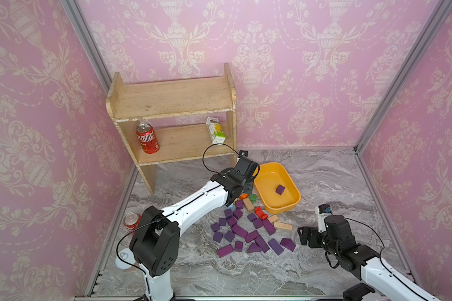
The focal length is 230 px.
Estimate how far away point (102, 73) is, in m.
0.91
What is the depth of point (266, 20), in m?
0.80
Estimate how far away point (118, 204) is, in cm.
107.3
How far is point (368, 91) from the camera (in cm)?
99.8
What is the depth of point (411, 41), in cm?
83.9
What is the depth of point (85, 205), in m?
0.84
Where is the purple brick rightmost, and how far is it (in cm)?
(288, 243), 88.0 cm
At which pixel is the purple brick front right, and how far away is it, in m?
(277, 248), 0.887 m
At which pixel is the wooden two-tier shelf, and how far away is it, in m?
(161, 122), 1.145 m
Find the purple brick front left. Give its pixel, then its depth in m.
(221, 252), 0.881 m
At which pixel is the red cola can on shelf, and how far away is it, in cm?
(146, 135), 83.9 cm
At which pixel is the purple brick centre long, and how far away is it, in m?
(239, 231), 0.924 m
